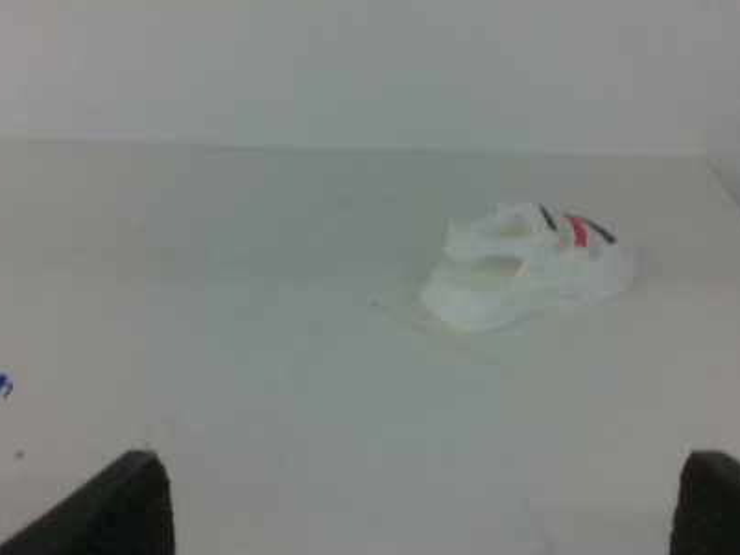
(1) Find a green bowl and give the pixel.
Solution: not in view
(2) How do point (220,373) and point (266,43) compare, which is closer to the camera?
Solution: point (220,373)
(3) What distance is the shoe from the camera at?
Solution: ~43.1 centimetres
